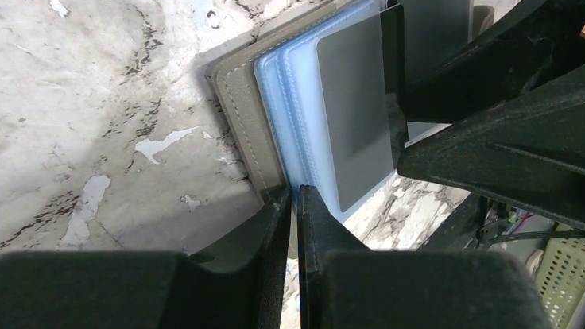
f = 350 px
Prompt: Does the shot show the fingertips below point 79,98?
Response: yes

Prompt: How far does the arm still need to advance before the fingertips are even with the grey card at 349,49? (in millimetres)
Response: 36

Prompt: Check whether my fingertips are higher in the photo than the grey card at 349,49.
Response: no

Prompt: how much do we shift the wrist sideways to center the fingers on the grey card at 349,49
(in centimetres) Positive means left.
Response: -2.2

